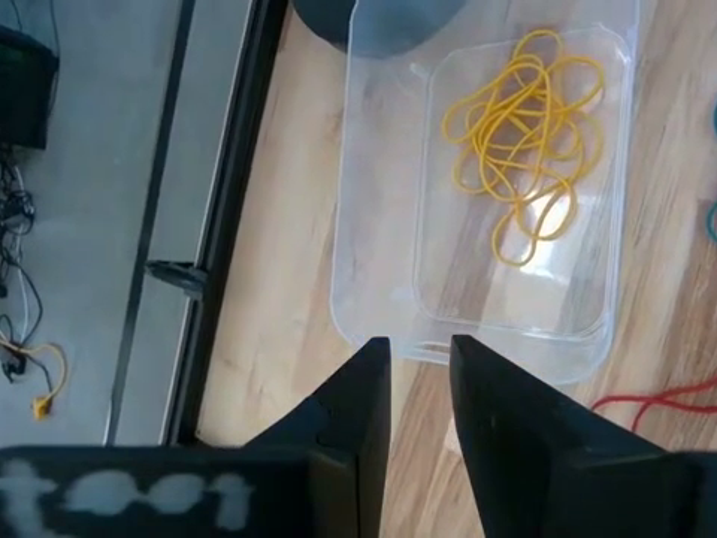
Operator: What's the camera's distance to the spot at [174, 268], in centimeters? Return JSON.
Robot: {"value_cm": 42.1}
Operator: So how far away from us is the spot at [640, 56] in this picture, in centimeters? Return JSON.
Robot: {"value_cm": 25.2}
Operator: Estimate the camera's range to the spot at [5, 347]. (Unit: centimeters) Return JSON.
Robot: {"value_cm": 249.0}
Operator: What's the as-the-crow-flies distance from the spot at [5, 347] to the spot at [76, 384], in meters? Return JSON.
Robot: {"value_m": 0.614}
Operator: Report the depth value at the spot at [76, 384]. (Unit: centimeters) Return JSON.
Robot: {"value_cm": 219.4}
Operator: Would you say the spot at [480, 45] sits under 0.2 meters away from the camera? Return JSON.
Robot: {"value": false}
